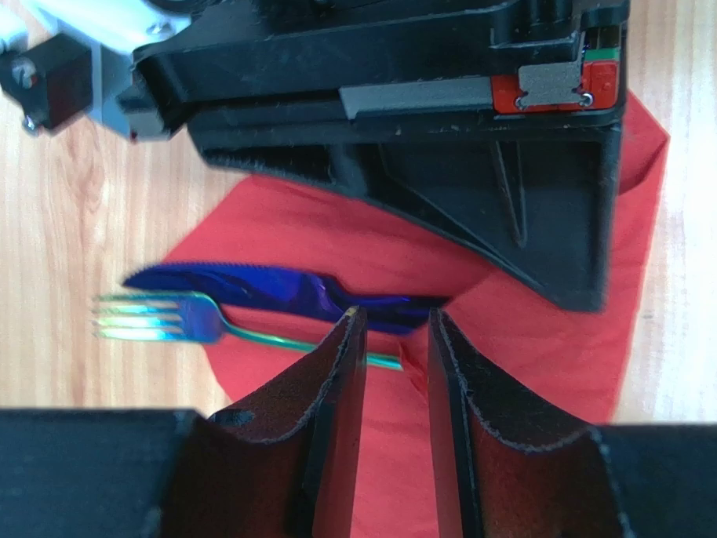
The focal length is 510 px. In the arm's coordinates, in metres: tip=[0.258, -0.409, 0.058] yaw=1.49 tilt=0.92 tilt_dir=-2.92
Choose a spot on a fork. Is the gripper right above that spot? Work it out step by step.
Fork: pixel (153, 315)
Going straight down, the gripper lands at: (441, 310)
Error right in the picture ≈ -0.141 m
Error up in the picture ≈ -0.009 m
Picture right, in the arm's axes = (cos(yaw), sin(yaw)) = (cos(1.49), sin(1.49)) = (0.081, 0.997)
Picture up, in the arm's axes = (-sin(yaw), cos(yaw)) = (-0.997, 0.081)
Move = error right × picture right + error up × picture up = -0.141 × (0.081, 0.997) + (-0.009) × (-0.997, 0.081) = (-0.002, -0.141) m
Goal = tip + move = (0.258, -0.409) + (-0.002, -0.141) = (0.256, -0.550) m
Distance to move = √((-0.002)² + (-0.141)²) = 0.141 m
Lined up (within 0.02 m)? 0.141 ≥ 0.02, so no
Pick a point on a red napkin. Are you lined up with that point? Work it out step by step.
Red napkin: pixel (282, 223)
Going straight down, the gripper lands at: (441, 310)
Error right in the picture ≈ -0.067 m
Error up in the picture ≈ 0.033 m
Picture right, in the arm's axes = (cos(yaw), sin(yaw)) = (cos(1.49), sin(1.49)) = (0.081, 0.997)
Picture up, in the arm's axes = (-sin(yaw), cos(yaw)) = (-0.997, 0.081)
Move = error right × picture right + error up × picture up = -0.067 × (0.081, 0.997) + 0.033 × (-0.997, 0.081) = (-0.038, -0.064) m
Goal = tip + move = (0.258, -0.409) + (-0.038, -0.064) = (0.220, -0.473) m
Distance to move = √((-0.038)² + (-0.064)²) = 0.074 m
Lined up (within 0.02 m)? 0.074 ≥ 0.02, so no
